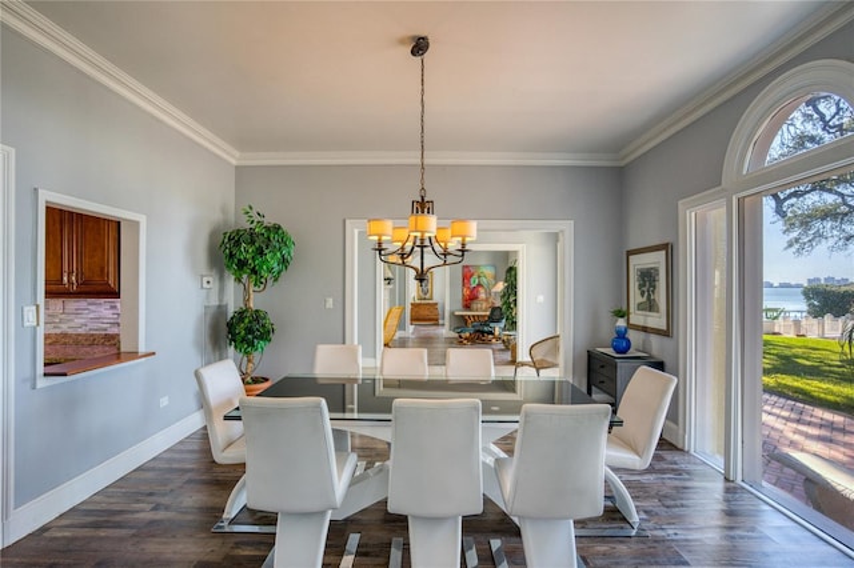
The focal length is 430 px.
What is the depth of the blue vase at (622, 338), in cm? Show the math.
Opposite edges: (621, 317), (621, 354)
Real span ≈ 35.7 cm
Span in pixels = 354 - 317 = 37 px
Depth = focal length · real span / span in pixels = 430 · 35.7 / 37 = 414.9 cm
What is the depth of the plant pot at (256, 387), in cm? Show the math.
Opposite edges: (243, 386), (271, 383)
Real span ≈ 26.8 cm
Span in pixels = √((271 - 243)² + (386 - 383)²) = 28 px
Depth = focal length · real span / span in pixels = 430 · 26.8 / 28 = 411.6 cm
